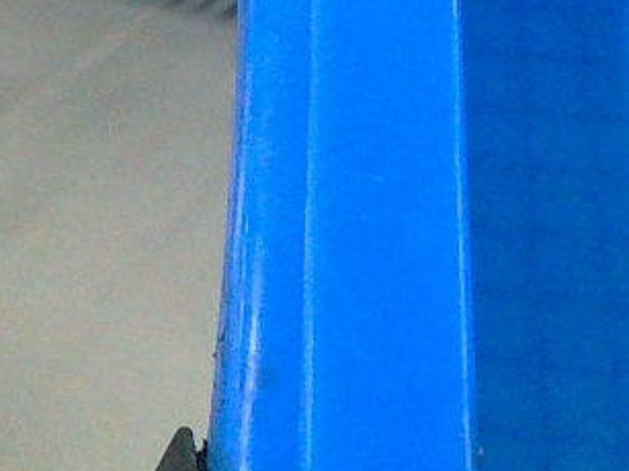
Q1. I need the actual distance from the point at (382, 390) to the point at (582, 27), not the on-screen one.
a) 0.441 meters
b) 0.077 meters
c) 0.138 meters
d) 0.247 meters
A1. d)

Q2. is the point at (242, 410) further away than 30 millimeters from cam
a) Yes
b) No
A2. a)

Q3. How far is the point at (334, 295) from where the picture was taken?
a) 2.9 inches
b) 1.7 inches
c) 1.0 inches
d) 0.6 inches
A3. a)

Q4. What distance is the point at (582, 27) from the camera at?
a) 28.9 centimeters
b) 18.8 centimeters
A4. a)

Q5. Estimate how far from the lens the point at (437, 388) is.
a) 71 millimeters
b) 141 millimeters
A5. a)

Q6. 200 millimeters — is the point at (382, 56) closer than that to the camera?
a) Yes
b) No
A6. a)

